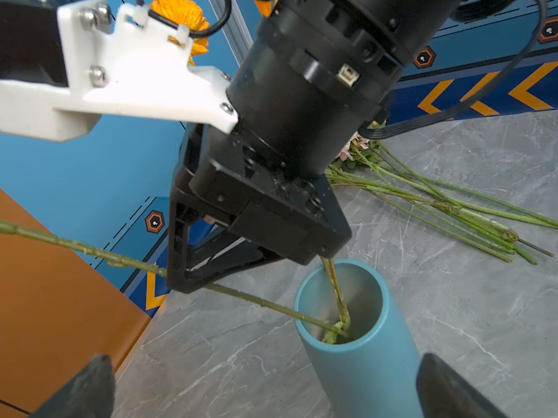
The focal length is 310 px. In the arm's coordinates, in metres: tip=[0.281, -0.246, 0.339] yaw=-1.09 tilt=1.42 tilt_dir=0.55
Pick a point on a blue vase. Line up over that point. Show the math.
Blue vase: pixel (365, 370)
Where the gripper would land: below the image
Offset right in the image ≈ 0.013 m
Offset up in the image ≈ 0.056 m
Image right, in the arm's axes = (cos(yaw), sin(yaw)) = (cos(-1.09), sin(-1.09)) = (0.462, -0.887)
Image up, in the arm's axes = (-sin(yaw), cos(yaw)) = (0.887, 0.462)
Move = offset right · image right + offset up · image up = 0.013 · (0.462, -0.887) + 0.056 · (0.887, 0.462) = (0.056, 0.014) m
New position = tip + move = (0.281, -0.246) + (0.056, 0.014) = (0.337, -0.232) m
Distance to move = √(0.056² + 0.014²) = 0.058 m
Lined up to begin with (within 0.02 m)? 0.058 ≥ 0.02, so no
